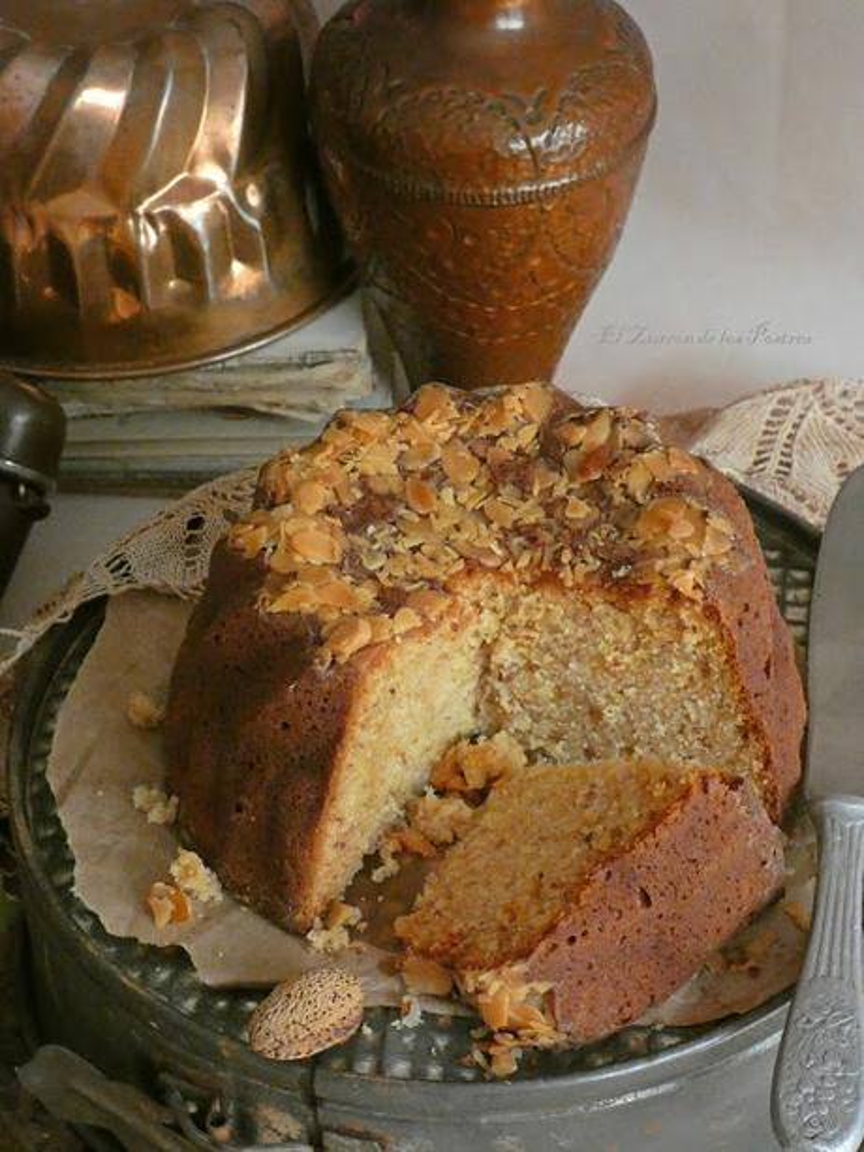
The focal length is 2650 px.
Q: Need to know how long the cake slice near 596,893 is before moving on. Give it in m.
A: 0.099 meters
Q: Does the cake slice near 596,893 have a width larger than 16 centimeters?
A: nope
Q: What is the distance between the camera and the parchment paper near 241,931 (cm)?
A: 71.9 centimeters
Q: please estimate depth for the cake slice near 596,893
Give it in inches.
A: 27.1 inches
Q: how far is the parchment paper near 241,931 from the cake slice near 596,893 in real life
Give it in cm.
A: 10.1 centimeters
